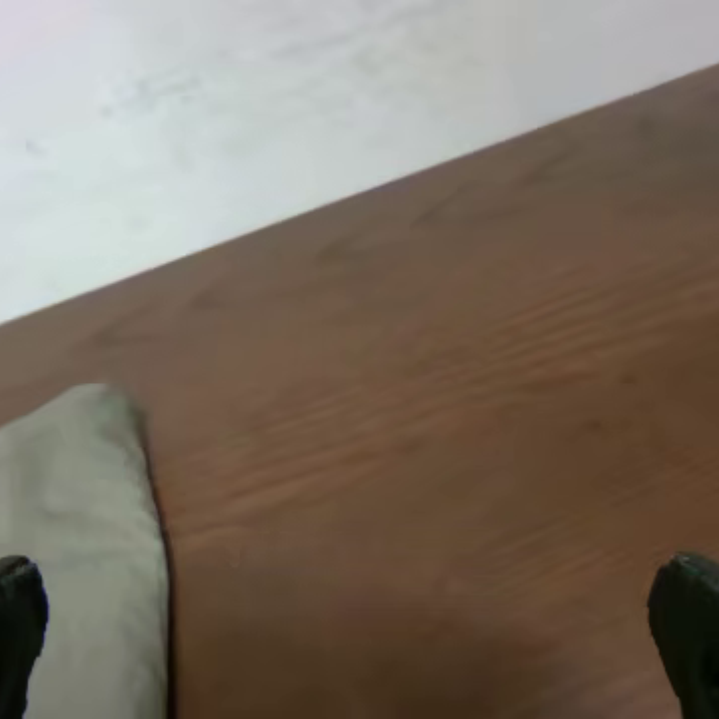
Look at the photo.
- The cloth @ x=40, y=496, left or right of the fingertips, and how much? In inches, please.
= left: 6
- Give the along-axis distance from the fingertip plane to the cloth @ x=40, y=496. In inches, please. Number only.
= 8
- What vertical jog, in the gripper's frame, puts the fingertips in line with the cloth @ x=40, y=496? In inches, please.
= down: 6
